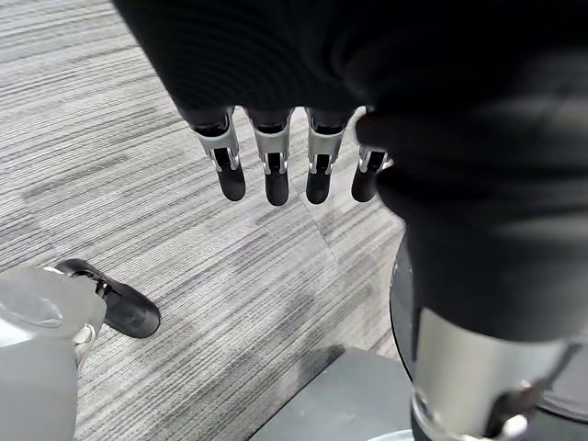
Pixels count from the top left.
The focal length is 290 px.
[request] Distance of the spot at pixel (x=117, y=28) from the lens? A rough figure will do.
[reply] I'd say 52 cm.
[request] The spot at pixel (x=129, y=418) — depth? A rough figure will do.
[reply] The depth is 48 cm.
[request] Of the spot at pixel (x=72, y=186) and the spot at pixel (x=235, y=50), which has the smaller depth?
[reply] The spot at pixel (x=235, y=50) is in front.
